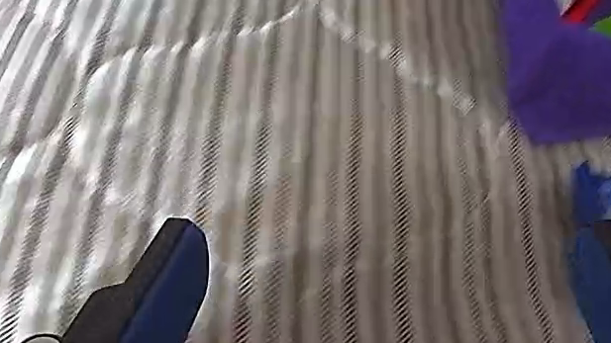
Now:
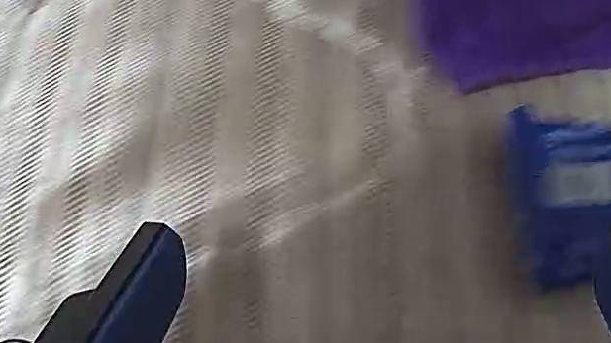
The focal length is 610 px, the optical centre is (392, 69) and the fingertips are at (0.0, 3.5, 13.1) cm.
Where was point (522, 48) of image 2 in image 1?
[583, 117]
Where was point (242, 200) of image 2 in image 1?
[386, 228]
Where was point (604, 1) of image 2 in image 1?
out of view
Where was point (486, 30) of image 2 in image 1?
[562, 102]
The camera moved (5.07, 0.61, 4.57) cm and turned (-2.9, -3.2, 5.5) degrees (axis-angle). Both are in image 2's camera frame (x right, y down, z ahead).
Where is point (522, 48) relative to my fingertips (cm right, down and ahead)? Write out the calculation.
In image 1: (583, 117)
Lens distortion: too large to triangulate
Estimated depth ~ 18.4 cm
Right of the camera = (x - centre x) * depth / focal length = (522 - 392) * 18.4 / 610 = 3.9 cm
Down from the camera = (y - centre y) * depth / focal length = (48 - 69) * 18.4 / 610 = -0.6 cm
From the fingertips = (right, down, depth) - fingertips = (3.9, -0.6, 18.4) - (0.0, 3.5, 13.1) = (3.9, -4.1, 5.3) cm
Between the fingers? no
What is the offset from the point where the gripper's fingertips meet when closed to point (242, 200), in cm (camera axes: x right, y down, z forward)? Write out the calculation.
In image 1: (386, 228)
Lens distortion: small
Corrected for the turn = (386, 228) rotated by (2.9, 3.2, -5.5) degrees = (434, 194)
Parallax in x = 434 - 242 = 192 px
Pixels from centre = 434 - 392 = 42 px
Depth = (focal length * move right - pixels from centre * move ahead) / parallax = (610 * 5.07 - 42 * 4.57) / 192 = (3092.7 - 191.94) / 192 = 2900.76 / 192 = 15.1 cm
Right of the camera ~ -3.9 cm
Down from the camera ~ 3.4 cm
From the fingertips = (right, down, depth) - fingertips = (-3.9, 3.4, 15.1) - (0.0, 3.5, 13.1) = (-3.9, -0.1, 2.0) cm
Between the fingers? no
